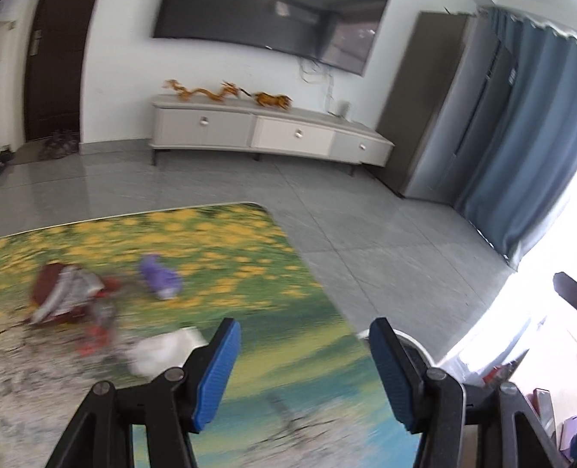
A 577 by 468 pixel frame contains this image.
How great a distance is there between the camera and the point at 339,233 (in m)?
1.36

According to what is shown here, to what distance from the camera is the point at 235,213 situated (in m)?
0.45

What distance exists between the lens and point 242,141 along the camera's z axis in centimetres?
161.5

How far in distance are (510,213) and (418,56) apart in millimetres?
1580

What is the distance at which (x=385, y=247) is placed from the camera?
1.38 m

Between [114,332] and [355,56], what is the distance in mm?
2152

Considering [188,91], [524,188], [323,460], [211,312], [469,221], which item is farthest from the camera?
[469,221]

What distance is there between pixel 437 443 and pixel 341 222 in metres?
1.45

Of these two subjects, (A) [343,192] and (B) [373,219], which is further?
(A) [343,192]

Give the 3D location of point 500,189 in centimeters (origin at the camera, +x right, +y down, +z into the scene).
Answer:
(189.0, -44.8, 179.2)

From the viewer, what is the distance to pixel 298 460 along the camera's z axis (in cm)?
16.6

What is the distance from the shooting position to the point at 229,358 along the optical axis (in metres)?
0.10

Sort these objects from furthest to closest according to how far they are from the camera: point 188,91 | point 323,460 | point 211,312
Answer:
point 188,91 > point 211,312 > point 323,460

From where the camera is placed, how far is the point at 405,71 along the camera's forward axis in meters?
1.80

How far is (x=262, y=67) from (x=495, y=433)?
6.440ft

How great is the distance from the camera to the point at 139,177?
1.34 m

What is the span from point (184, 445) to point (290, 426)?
0.19 meters

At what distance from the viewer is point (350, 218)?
1.53 meters

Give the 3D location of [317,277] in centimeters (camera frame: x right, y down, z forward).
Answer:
(11.7, 17.6, 105.1)

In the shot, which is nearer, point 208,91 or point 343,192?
point 208,91

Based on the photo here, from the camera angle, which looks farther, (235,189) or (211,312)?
(235,189)

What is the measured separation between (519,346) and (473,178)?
1.83 metres

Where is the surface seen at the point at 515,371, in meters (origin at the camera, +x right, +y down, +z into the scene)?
(0.467, 0.277, 0.336)
